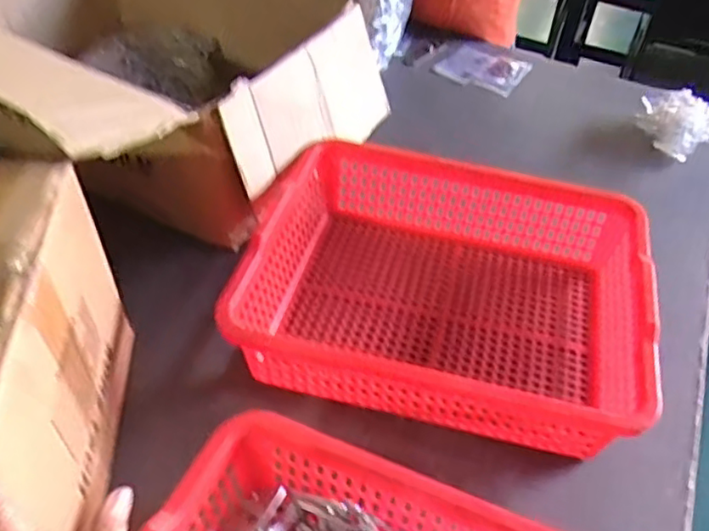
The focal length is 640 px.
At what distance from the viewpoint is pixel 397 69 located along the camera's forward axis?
126.1 centimetres

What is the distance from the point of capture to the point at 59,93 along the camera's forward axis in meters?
0.68

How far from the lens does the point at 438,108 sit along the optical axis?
1.31 metres

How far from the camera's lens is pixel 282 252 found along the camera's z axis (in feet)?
2.76

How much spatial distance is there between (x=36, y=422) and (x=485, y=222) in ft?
2.11

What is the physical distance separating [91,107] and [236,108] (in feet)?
0.52

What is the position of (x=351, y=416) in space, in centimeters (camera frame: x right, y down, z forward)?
(-0.2, 17.7, 75.1)

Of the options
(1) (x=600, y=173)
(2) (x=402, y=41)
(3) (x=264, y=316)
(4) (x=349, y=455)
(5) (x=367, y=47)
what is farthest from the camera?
(2) (x=402, y=41)

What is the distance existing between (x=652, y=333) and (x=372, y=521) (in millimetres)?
370

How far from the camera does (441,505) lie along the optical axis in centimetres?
57.0

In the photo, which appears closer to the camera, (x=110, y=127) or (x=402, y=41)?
(x=110, y=127)

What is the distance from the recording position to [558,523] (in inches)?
27.36

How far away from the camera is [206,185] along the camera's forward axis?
834 millimetres

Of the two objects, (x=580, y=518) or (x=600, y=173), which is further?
(x=600, y=173)

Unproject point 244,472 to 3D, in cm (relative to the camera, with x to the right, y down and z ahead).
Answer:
(-10.9, 20.6, 64.5)

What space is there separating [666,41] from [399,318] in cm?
190.0

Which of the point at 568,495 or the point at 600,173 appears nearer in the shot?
the point at 568,495

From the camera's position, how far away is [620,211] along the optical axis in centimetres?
86.5

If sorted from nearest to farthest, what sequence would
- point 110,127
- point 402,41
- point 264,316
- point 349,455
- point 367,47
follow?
point 349,455 < point 110,127 < point 264,316 < point 367,47 < point 402,41

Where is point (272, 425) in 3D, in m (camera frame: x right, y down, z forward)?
(-0.077, 0.150, 0.604)

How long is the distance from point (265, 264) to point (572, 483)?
442 mm

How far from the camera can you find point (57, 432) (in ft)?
1.76

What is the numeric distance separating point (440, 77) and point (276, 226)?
2.134 ft
